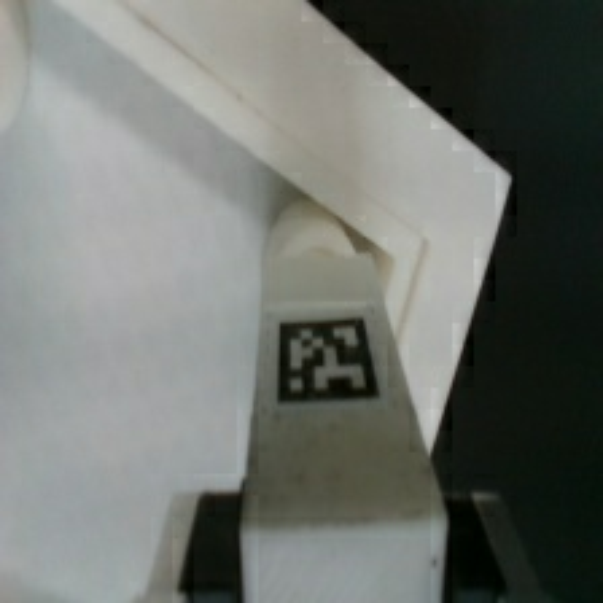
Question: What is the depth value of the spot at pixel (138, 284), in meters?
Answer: Somewhere near 0.153 m.

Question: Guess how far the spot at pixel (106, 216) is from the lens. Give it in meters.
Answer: Its depth is about 0.148 m.

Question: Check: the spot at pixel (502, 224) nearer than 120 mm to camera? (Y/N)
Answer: N

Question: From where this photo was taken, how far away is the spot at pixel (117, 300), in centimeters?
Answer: It's 15.4 cm away.

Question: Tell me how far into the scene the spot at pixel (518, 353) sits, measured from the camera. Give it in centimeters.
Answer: About 17.9 cm.

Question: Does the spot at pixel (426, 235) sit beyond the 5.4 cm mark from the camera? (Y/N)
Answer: Y

